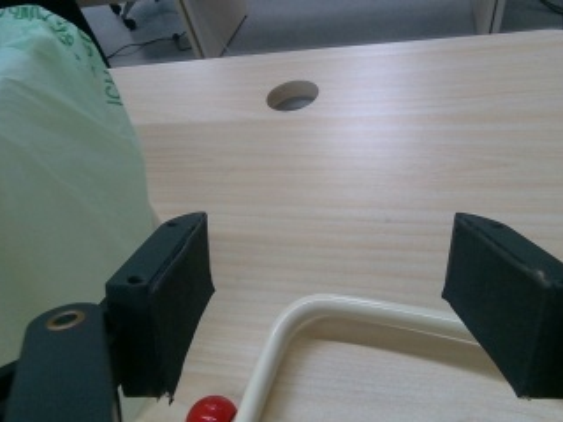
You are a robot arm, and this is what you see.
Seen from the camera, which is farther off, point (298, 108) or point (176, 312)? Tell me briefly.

The more distant is point (298, 108).

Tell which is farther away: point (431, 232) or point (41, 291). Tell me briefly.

Point (431, 232) is deeper.

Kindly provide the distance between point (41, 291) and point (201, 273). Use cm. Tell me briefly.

It's about 10.9 centimetres.

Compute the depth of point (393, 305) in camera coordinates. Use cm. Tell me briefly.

Depth: 18.7 centimetres.

